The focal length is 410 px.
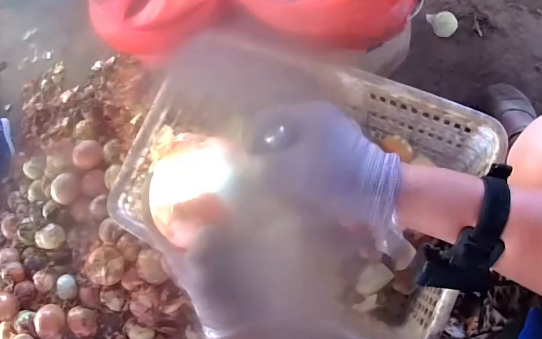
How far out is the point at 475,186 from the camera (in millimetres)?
266

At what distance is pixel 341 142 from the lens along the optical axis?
27.9 cm

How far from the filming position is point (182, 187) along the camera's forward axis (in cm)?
30.2

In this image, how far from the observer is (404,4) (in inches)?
23.44

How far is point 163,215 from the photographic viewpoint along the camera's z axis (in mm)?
306

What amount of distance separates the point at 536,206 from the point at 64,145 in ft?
3.386

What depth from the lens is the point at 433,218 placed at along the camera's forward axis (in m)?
0.266

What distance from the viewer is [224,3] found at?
22.92 inches

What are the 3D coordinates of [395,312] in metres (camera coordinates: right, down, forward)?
(0.233, 0.270, 0.703)

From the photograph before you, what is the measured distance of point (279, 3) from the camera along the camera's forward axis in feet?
1.801

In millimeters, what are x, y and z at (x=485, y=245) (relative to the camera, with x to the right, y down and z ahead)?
(153, 55, 257)

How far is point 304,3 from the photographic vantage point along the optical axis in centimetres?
54.1

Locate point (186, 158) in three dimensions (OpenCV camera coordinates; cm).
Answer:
(-6.6, -0.8, 31.1)
